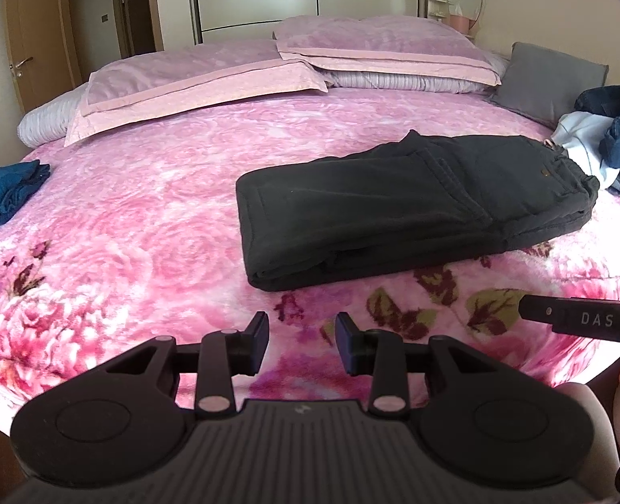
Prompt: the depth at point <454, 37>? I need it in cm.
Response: 77.4 centimetres from the camera.

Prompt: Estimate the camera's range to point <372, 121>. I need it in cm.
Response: Close to 63.0 centimetres.

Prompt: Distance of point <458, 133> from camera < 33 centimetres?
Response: nope

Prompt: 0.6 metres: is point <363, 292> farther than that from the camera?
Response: nope

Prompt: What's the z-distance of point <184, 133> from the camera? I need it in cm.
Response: Roughly 61.4 centimetres.

